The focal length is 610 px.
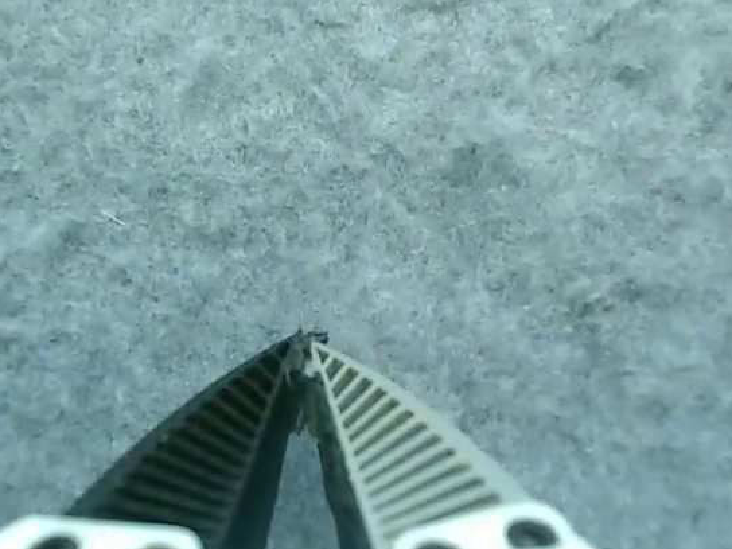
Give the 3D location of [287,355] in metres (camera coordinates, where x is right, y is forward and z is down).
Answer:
(-0.016, 0.126, 0.017)

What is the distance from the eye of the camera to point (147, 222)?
142 millimetres

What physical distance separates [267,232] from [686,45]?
0.362 ft

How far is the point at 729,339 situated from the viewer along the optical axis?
142 mm

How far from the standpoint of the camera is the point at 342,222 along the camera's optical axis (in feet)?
0.47

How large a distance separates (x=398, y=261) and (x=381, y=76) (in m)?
0.04

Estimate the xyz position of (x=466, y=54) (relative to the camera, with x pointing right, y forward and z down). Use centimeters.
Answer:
(2.4, 14.7, -5.3)

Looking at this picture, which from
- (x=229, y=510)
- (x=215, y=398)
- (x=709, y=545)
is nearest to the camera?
(x=229, y=510)

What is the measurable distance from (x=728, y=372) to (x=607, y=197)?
4.7 centimetres

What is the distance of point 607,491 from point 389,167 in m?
0.09

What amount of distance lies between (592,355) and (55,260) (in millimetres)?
127

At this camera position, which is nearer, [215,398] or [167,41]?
[215,398]

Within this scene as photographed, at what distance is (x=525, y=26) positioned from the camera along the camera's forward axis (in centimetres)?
14.8

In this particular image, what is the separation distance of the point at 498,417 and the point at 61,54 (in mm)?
136

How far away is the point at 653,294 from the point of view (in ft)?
0.47

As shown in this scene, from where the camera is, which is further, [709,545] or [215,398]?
[709,545]

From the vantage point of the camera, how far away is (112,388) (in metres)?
0.14

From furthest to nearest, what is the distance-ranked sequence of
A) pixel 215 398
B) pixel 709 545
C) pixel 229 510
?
pixel 709 545
pixel 215 398
pixel 229 510

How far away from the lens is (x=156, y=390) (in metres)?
0.14

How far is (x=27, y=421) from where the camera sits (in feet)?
0.45

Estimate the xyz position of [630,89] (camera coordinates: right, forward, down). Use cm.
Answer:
(6.3, 14.7, -4.4)

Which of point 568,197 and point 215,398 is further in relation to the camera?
point 568,197

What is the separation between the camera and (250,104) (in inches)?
5.71
